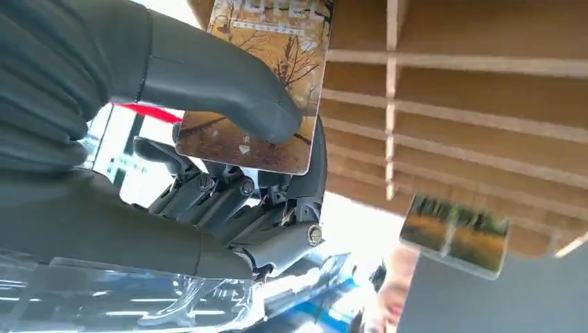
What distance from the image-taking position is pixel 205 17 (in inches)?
6.27

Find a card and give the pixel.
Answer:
(278,48)

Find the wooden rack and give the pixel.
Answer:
(485,105)

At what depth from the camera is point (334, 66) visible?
0.16m

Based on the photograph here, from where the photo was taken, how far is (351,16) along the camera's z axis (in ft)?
0.44
